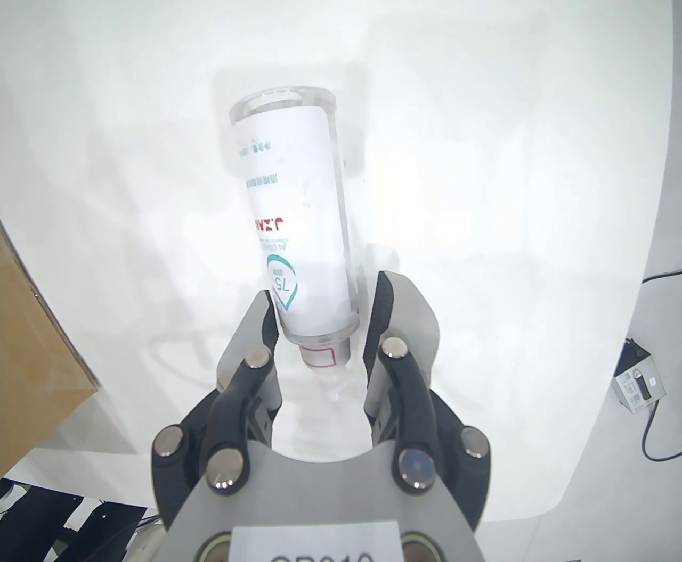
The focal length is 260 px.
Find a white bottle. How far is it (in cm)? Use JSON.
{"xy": [285, 129], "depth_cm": 8.6}
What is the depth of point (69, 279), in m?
0.163
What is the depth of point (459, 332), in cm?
14.4
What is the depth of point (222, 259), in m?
0.145
